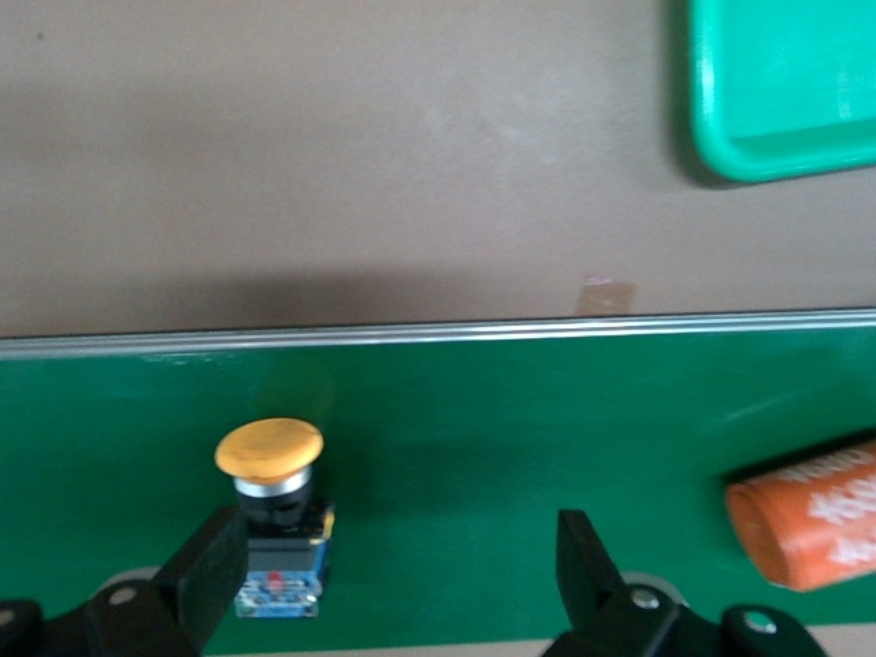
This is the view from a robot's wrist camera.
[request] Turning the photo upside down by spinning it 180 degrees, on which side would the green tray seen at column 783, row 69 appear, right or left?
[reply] Left
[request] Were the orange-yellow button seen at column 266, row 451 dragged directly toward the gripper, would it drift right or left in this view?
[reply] Right
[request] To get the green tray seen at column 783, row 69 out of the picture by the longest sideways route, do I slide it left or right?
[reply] Left
